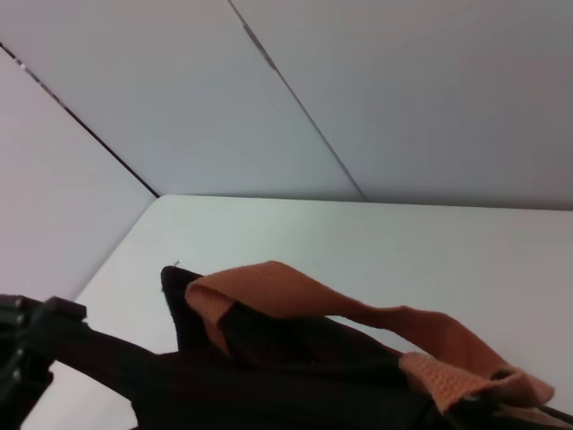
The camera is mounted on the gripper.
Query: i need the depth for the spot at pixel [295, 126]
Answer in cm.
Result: About 52.7 centimetres.
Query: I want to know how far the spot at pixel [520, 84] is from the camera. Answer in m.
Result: About 0.367 metres.
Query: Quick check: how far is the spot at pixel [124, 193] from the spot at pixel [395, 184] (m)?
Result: Somewhere around 0.457 metres.
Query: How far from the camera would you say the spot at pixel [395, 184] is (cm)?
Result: Its depth is about 52.8 centimetres.
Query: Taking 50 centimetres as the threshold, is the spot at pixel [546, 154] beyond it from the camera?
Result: No
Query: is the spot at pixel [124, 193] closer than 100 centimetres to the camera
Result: Yes
